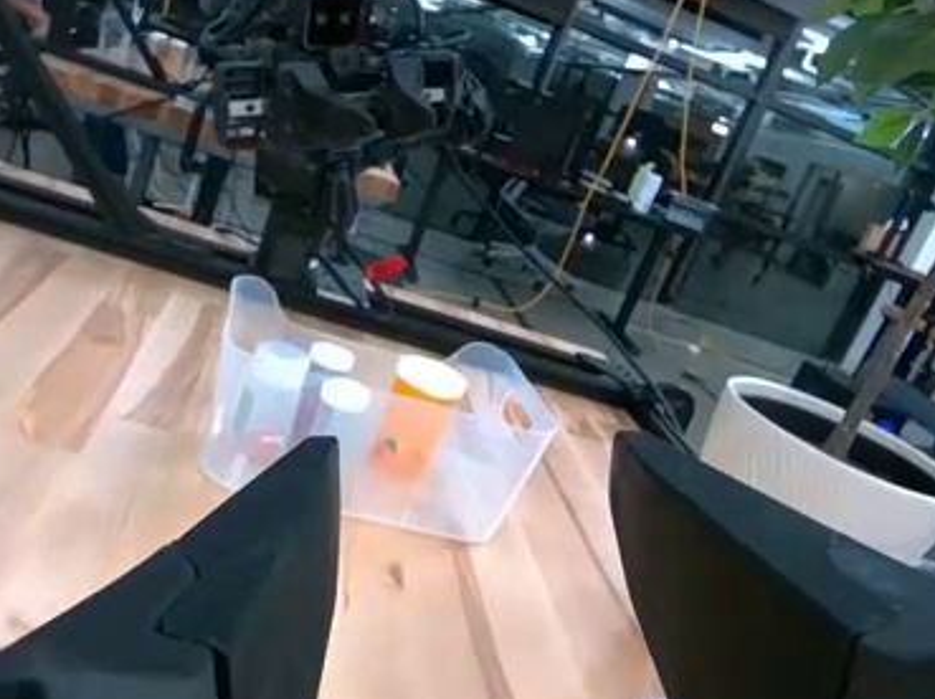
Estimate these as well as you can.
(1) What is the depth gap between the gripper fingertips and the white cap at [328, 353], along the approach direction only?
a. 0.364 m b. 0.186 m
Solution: a
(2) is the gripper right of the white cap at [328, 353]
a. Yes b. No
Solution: a
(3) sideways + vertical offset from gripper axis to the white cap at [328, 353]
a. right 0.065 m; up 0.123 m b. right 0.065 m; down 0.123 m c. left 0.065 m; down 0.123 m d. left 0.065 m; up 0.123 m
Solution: c
